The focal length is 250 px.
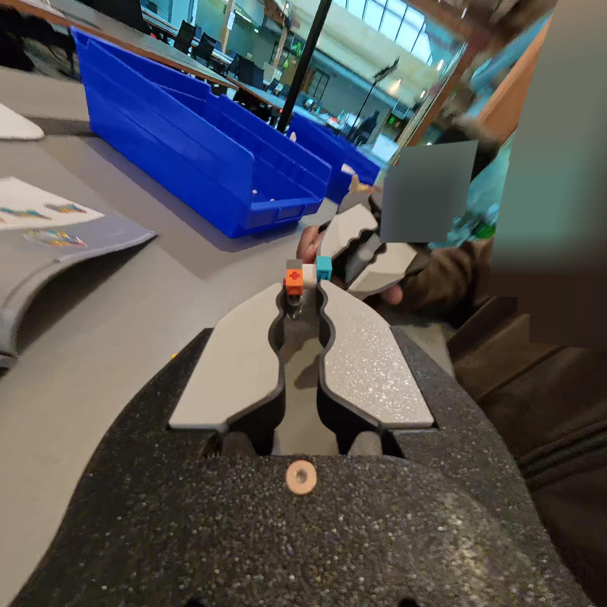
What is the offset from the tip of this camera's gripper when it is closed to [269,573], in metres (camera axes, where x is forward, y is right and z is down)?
(-0.106, -0.004, 0.050)

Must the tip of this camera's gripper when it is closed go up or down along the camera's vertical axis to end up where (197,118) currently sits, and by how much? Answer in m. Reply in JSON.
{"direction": "up", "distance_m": 0.180}

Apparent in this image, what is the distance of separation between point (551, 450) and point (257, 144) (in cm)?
53.8

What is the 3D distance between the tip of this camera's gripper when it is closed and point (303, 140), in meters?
0.868

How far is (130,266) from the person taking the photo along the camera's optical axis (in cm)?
21.6

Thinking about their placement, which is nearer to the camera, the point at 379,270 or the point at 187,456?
the point at 187,456

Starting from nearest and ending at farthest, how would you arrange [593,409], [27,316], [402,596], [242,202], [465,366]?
[402,596]
[27,316]
[593,409]
[242,202]
[465,366]

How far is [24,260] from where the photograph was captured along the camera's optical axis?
0.137m

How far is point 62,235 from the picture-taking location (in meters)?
0.180

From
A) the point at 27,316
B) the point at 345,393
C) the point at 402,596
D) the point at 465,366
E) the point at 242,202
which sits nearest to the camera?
the point at 402,596

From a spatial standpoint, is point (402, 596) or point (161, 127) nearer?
point (402, 596)

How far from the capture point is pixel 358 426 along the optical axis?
67 millimetres

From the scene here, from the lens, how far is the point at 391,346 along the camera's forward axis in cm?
8.6

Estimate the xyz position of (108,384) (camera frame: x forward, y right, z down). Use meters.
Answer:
(0.147, -0.113, 0.047)

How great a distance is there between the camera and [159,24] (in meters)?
3.796

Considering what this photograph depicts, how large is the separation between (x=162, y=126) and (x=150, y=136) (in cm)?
3.0

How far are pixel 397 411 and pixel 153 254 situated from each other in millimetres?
250

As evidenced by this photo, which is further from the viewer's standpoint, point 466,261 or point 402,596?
point 466,261

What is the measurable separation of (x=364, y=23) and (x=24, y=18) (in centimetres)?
612.8

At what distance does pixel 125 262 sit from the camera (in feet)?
0.713

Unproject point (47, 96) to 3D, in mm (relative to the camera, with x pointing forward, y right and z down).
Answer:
(371, -373, -302)

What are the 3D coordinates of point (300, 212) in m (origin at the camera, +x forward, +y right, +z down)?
(0.394, -0.005, -0.140)

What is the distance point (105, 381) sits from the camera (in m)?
0.148

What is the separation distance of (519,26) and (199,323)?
6.112m

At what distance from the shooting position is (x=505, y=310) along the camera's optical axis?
0.977ft

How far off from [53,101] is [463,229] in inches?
200.17

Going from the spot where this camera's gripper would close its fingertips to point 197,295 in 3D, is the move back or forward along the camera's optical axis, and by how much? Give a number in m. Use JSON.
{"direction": "forward", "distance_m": 0.083}
